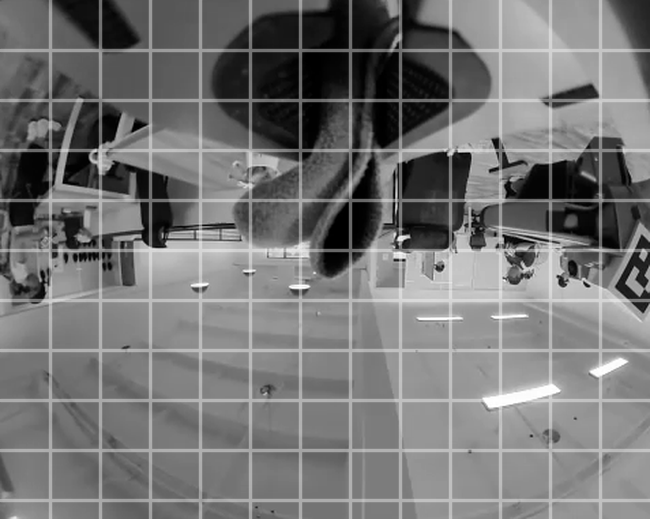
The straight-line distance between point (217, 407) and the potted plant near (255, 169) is 3.58 m.
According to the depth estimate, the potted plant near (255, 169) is 0.76 m from the camera.
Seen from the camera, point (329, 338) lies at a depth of 4.78 m.
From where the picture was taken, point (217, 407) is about 2.65 m away.
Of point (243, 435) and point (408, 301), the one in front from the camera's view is point (243, 435).
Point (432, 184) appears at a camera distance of 1.09 m.
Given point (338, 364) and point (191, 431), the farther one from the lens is point (338, 364).
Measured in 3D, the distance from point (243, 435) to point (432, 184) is 3.49 m.
